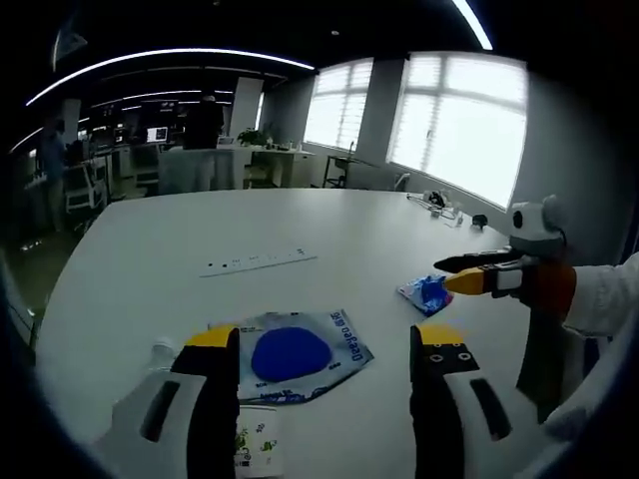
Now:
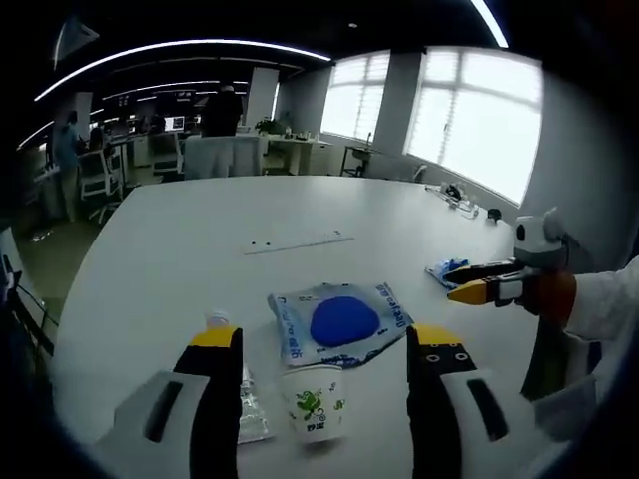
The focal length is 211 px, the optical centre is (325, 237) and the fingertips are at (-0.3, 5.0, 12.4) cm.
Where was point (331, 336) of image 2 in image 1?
[274, 371]
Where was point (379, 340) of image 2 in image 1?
[330, 376]
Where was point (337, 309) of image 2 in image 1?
[283, 341]
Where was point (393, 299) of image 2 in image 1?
[350, 329]
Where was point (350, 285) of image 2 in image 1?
[301, 314]
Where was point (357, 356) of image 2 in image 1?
[303, 393]
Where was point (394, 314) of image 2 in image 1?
[350, 346]
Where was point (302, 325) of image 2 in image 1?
[243, 357]
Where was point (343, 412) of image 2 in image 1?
[273, 453]
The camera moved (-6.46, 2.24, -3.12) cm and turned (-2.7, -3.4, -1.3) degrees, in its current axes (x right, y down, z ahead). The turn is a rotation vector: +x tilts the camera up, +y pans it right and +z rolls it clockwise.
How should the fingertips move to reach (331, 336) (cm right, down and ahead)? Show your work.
Same point in image 1: (274, 371)
Lens distortion: too large to triangulate
Estimated depth ~ 26.5 cm
Right of the camera ~ 0.9 cm
Down from the camera ~ 13.6 cm
Offset = (right, down, depth) - fingertips = (0.9, 13.6, 26.5) - (-0.3, 5.0, 12.4) = (1.2, 8.6, 14.1) cm
Between the fingers? no
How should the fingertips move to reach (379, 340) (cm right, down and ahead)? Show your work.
Same point in image 1: (330, 376)
Lens distortion: too large to triangulate
Estimated depth ~ 28.1 cm
Right of the camera ~ 8.2 cm
Down from the camera ~ 15.6 cm
Offset = (right, down, depth) - fingertips = (8.2, 15.6, 28.1) - (-0.3, 5.0, 12.4) = (8.5, 10.6, 15.7) cm
Between the fingers? no
